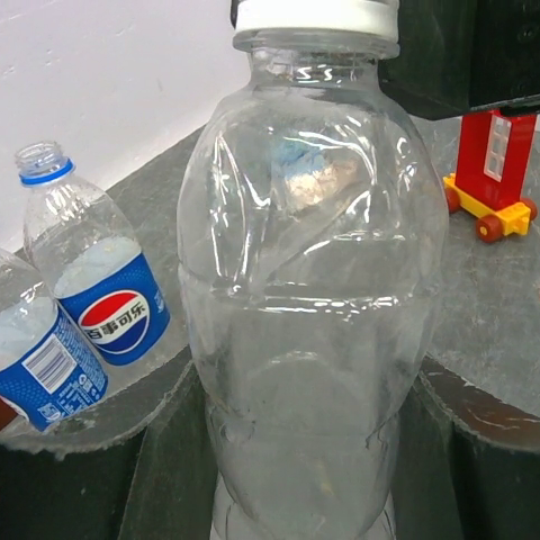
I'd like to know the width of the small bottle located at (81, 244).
6.4 centimeters
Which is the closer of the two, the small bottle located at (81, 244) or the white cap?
the white cap
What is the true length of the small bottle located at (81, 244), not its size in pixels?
16.6 centimeters
